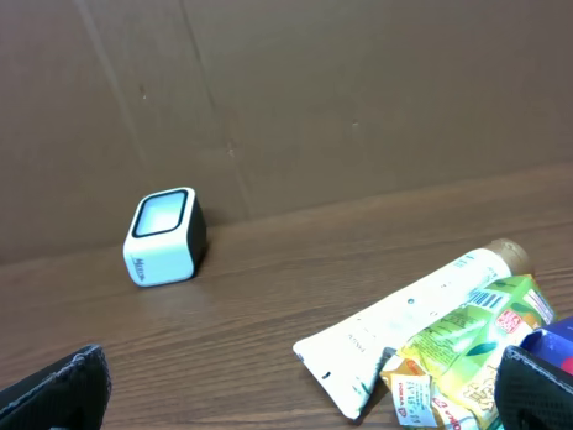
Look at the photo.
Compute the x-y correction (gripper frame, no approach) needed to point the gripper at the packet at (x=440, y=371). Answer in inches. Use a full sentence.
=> The alignment correction needed for the packet at (x=440, y=371) in the gripper frame is 3.5 in right and 4.9 in down.
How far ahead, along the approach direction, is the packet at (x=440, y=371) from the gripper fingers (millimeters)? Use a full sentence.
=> The approach-axis offset between the TCP and the packet at (x=440, y=371) is 123 mm.
